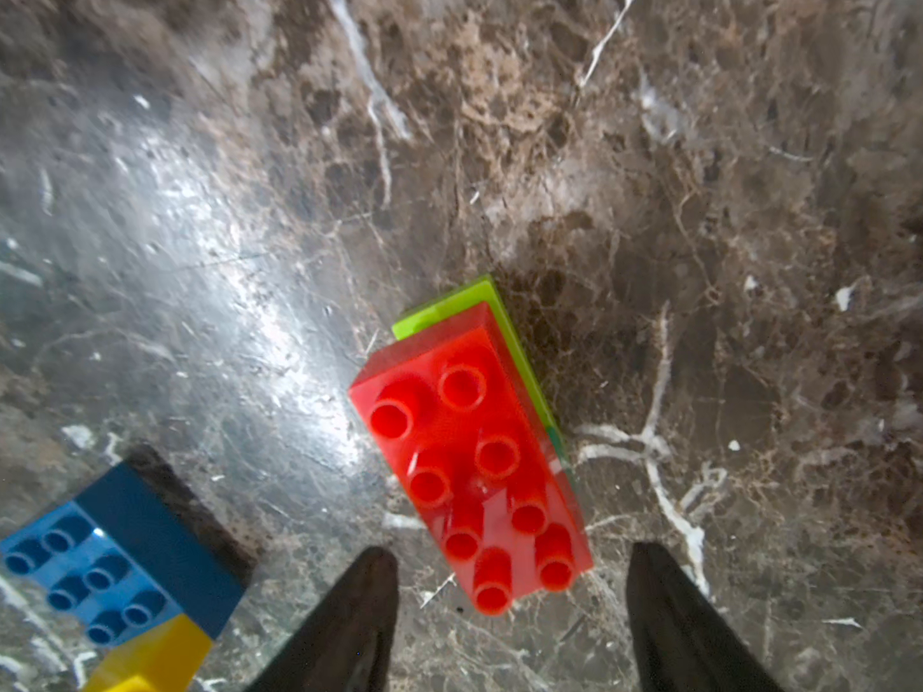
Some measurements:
Q: In a mirror-image copy of this photo, is the yellow brick seen at 143,673 to the left or right of the long red studded plastic brick seen at 436,393?
A: right
Q: In normalised coordinates running from -1 at the left edge to +1 at the right edge, is the yellow brick seen at 143,673's horizontal coordinate positive or negative?
A: negative
Q: Suppose the lens is sharp at the distance of the blue brick seen at 122,568. Is the long red studded plastic brick seen at 436,393 blurry from being in front of the focus or behind the focus?
A: in front of the focus
Q: If the blue brick seen at 122,568 and the long red studded plastic brick seen at 436,393 traded places, would the long red studded plastic brick seen at 436,393 then be on the left or right of the blue brick seen at 122,568 in the photo?
A: left
Q: Which side should I shove the blue brick seen at 122,568 from, left or right, so it slides out of the frame across the more distant side edge?
A: left
Q: If the photo is rotated 90 degrees clockwise, which ends up farther right: the blue brick seen at 122,568 or the long red studded plastic brick seen at 436,393?
A: the long red studded plastic brick
